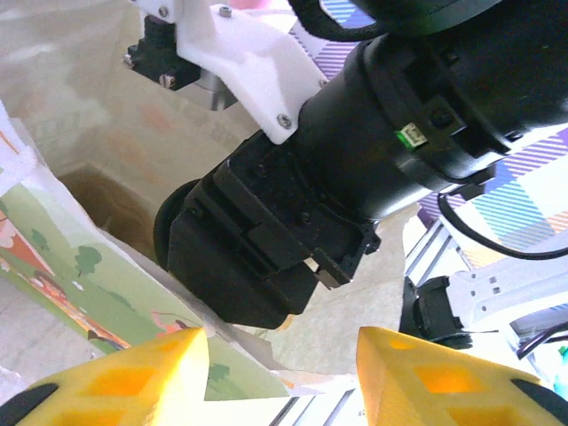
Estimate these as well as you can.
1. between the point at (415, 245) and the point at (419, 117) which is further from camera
point at (415, 245)
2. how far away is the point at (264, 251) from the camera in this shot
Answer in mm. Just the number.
125
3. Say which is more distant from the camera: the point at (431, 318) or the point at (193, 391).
point at (431, 318)
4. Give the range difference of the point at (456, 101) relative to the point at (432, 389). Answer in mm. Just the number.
20
